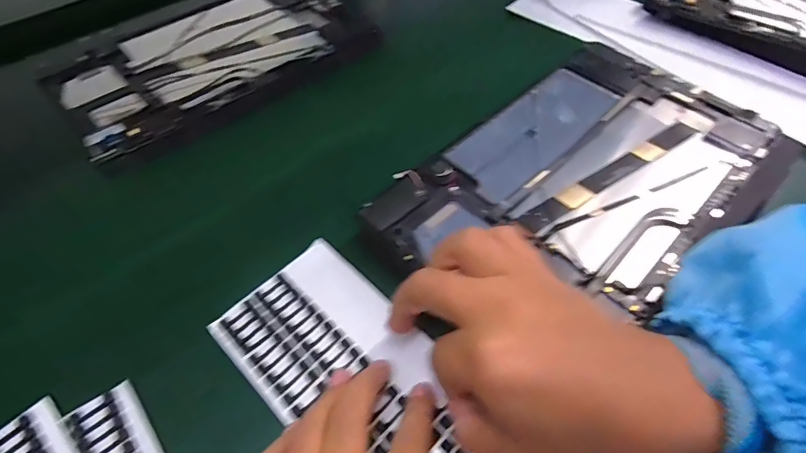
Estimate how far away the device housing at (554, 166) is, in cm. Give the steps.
Endpoints: (361, 219), (800, 147)
True span: about 27.5 cm
Apparent span = sqrt((800 - 361)^2 + (219 - 147)^2) = 445 px
Focal length: about 460 px
Depth = focal length * true span / apparent span = 460 * 27.5 / 445 = 28.4 cm
